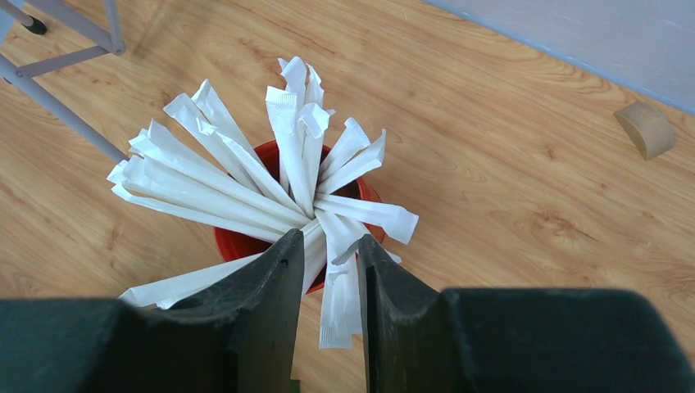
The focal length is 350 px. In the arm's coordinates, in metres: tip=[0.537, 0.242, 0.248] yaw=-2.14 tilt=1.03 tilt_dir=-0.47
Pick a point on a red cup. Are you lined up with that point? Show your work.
Red cup: at (238, 246)
Going straight down, the gripper lands at: (347, 239)
Offset right in the picture ~ -0.086 m
Offset up in the picture ~ -0.003 m
Picture right, in the arm's axes = (cos(yaw), sin(yaw)) = (cos(-2.14), sin(-2.14)) = (-0.539, -0.842)
Picture up, in the arm's axes = (-sin(yaw), cos(yaw)) = (0.842, -0.539)
Move = offset right * picture right + offset up * picture up = -0.086 * (-0.539, -0.842) + (-0.003) * (0.842, -0.539) = (0.044, 0.074) m
Goal = tip + move = (0.537, 0.242) + (0.044, 0.074) = (0.581, 0.316) m
Length of the move = sqrt(0.044**2 + 0.074**2) = 0.086 m
Lined up (within 0.02 m)? 0.086 >= 0.02, so no
